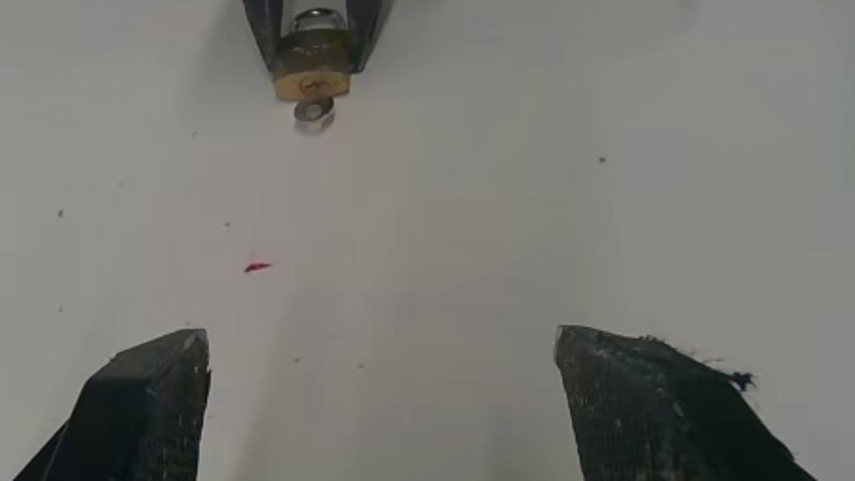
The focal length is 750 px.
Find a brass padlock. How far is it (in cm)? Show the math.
Pixel: (310, 71)
Opposite edges: (276, 56), (350, 56)
Apparent size = 350 - 276 = 74 px
Real size ≈ 2.3 cm
Depth = focal length · real size / apparent size = 750 · 2.3 / 74 = 23.3 cm
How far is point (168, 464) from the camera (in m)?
0.08
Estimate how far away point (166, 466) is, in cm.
7.8
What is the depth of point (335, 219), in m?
0.21
